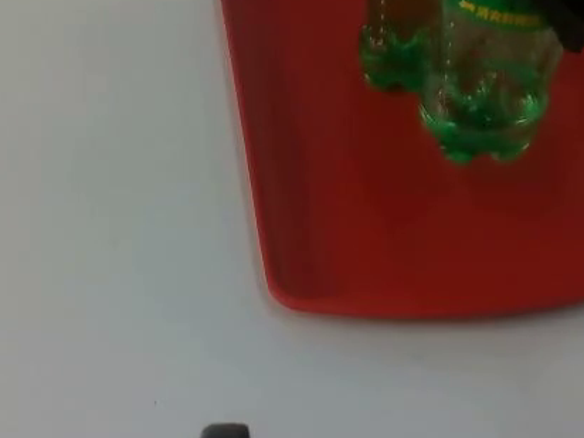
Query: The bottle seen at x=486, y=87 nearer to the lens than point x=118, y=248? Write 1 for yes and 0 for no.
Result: 1
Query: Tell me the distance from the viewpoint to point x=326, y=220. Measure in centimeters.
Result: 51.5 cm or so.
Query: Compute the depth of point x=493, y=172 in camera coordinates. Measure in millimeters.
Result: About 539 mm from the camera.
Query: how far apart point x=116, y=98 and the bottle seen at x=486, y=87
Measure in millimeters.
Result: Roughly 272 mm in a straight line.
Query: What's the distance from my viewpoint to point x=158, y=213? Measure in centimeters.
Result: Roughly 52.4 cm from the viewpoint.
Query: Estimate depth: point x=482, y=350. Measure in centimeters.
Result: About 45.8 cm.
